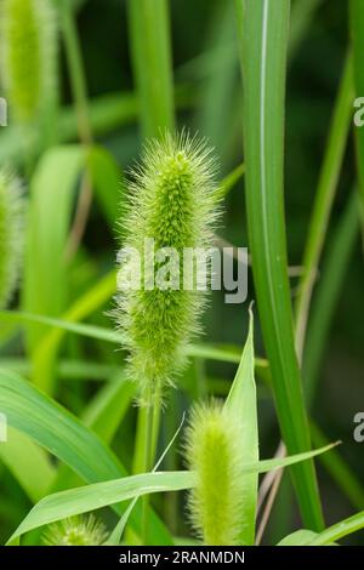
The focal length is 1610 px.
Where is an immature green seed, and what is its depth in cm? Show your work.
Position in the image: (176, 228)
Edges: (147, 403), (183, 134)
Size in the image = √((183 - 147)² + (403 - 134)²) = 271 px
True size ≈ 6.1 cm
Depth = focal length × true size / size in the image = 1610 × 6.1 / 271 = 36.2 cm
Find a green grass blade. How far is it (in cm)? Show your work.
Position in the image: (128, 491)
Edges: (9, 540), (329, 448)
Size in the image = √((329 - 9)² + (540 - 448)²) = 333 px
True size ≈ 7.4 cm
Depth = focal length × true size / size in the image = 1610 × 7.4 / 333 = 35.8 cm
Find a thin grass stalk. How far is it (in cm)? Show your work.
Position in the image: (324, 199)
Edges: (300, 357), (351, 58)
Size in the image = √((351 - 300)² + (357 - 58)²) = 303 px
True size ≈ 9.4 cm
Depth = focal length × true size / size in the image = 1610 × 9.4 / 303 = 49.9 cm
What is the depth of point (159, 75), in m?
0.49
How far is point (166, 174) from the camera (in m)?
0.35
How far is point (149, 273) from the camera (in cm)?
35.6
